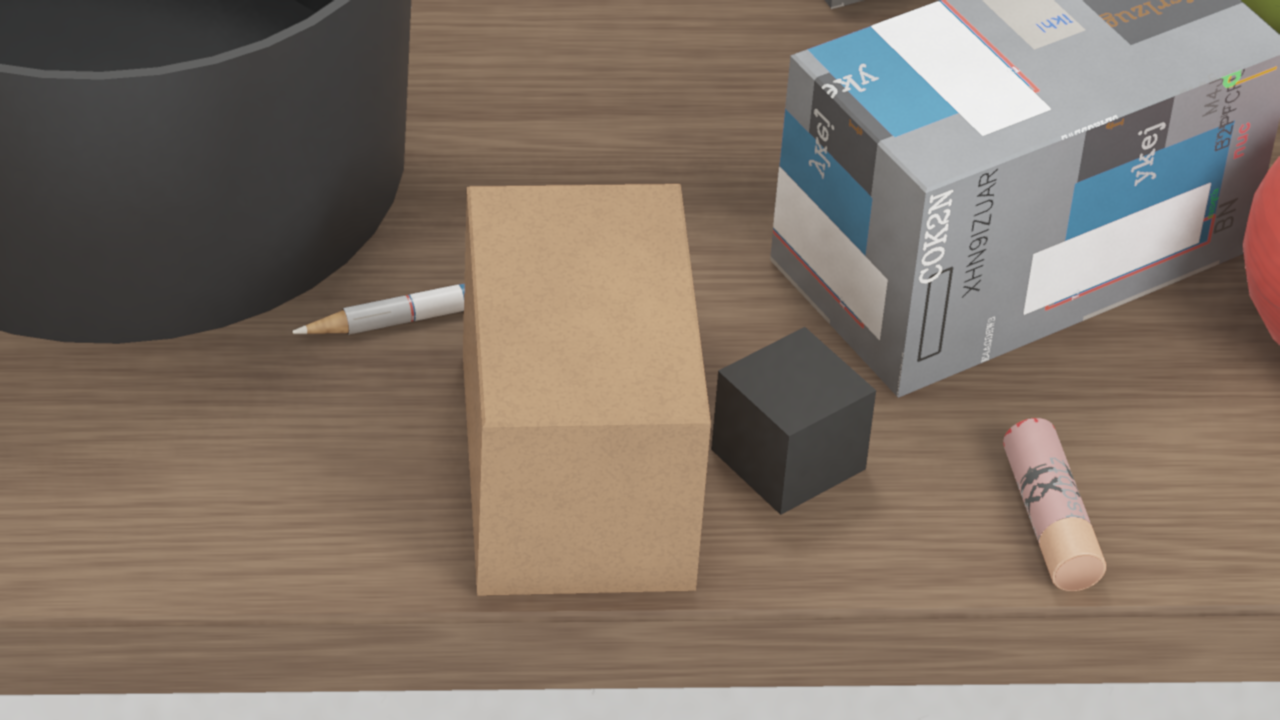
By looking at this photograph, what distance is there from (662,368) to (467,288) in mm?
76

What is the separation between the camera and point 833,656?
971mm

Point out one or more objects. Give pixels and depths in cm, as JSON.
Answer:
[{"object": "battery", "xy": [1054, 505], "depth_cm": 97.3}, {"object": "box", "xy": [1017, 169], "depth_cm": 98.2}]

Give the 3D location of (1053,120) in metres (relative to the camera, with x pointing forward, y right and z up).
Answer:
(0.988, 0.109, 0.063)

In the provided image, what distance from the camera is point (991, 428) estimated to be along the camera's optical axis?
101.2 cm

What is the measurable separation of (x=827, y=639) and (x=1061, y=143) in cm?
14.4

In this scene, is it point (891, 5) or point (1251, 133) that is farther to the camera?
point (891, 5)

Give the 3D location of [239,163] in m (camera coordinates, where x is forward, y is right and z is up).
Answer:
(0.986, -0.105, 0.052)

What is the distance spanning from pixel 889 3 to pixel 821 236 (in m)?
0.143

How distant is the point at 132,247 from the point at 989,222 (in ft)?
0.743

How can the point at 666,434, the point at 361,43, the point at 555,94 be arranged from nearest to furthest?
the point at 666,434 < the point at 361,43 < the point at 555,94

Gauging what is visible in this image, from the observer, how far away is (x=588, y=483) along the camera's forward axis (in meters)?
0.932

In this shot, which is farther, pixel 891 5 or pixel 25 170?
pixel 891 5

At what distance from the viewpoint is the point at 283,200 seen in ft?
3.299

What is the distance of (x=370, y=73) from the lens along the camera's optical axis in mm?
1009

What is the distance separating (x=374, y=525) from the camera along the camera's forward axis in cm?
97.5

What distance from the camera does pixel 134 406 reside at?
1002 mm

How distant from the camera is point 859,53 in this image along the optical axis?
100.4 centimetres
